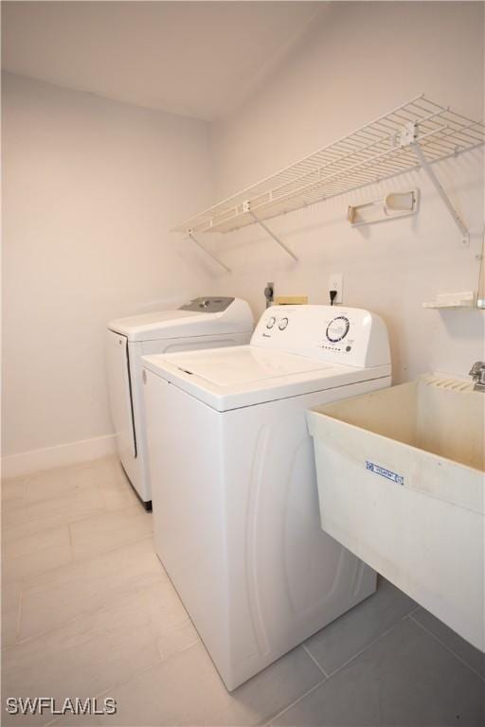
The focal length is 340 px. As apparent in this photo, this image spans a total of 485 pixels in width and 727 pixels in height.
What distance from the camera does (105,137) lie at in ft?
7.46

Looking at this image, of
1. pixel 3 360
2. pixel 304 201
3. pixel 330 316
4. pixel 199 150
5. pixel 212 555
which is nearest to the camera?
pixel 212 555

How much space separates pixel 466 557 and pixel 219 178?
2699 millimetres

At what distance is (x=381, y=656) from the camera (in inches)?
43.3

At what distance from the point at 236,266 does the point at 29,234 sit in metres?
1.34

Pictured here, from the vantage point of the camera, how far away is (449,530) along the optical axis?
0.66m

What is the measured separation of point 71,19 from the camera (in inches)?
61.3

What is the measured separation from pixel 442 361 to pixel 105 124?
8.14 feet

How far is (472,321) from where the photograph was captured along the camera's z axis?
3.74ft

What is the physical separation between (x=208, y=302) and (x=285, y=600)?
165 cm

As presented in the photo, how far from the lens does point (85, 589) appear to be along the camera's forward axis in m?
1.39

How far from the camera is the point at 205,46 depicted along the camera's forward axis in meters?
1.75

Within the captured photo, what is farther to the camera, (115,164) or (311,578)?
(115,164)

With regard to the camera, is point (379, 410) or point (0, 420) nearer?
point (379, 410)

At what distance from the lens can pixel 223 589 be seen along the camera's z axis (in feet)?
3.12

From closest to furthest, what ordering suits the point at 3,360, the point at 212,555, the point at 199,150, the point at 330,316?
the point at 212,555
the point at 330,316
the point at 3,360
the point at 199,150

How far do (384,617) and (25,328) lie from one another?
243 cm

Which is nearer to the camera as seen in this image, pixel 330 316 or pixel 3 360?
pixel 330 316

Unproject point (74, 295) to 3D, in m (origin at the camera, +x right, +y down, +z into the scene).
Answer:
(-1.14, -0.46, 2.32)

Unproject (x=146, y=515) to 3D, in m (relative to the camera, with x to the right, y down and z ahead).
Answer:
(-0.52, 0.83, 1.87)

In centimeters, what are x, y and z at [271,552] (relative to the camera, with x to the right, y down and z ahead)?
(8, 55, 100)

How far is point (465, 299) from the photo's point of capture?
1.07m

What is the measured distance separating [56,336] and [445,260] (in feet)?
7.40
